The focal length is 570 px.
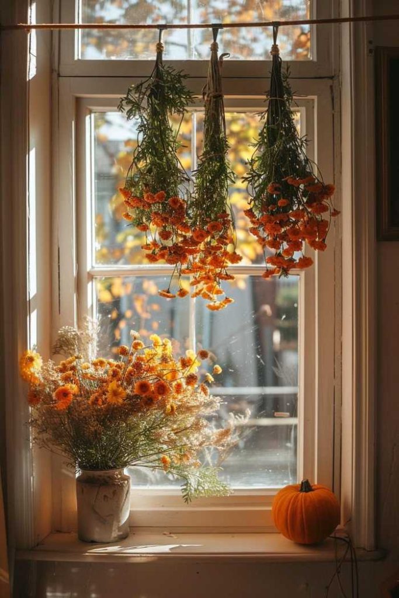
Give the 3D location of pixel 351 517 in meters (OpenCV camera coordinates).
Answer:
(0.48, 0.69, 1.78)

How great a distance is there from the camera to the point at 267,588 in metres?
1.79

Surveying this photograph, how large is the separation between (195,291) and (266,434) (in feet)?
2.04

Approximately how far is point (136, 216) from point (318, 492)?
1012 mm

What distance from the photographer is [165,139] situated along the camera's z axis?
1.68m

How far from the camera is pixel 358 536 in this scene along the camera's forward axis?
1772 millimetres

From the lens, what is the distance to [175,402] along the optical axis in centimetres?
175

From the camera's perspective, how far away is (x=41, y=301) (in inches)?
73.1

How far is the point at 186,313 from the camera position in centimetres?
196

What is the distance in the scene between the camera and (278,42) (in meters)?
1.92

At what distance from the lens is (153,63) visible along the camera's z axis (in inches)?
74.1

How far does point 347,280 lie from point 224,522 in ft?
3.00

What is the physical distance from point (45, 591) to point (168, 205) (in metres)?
1.26

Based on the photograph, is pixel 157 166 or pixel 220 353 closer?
pixel 157 166

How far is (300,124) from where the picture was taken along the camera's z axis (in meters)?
1.94

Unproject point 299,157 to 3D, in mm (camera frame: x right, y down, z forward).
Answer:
(290, -407, 1635)

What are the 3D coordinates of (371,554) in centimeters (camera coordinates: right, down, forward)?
(53, 79, 175)

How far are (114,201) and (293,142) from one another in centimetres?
66

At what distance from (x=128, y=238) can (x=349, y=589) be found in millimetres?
1336
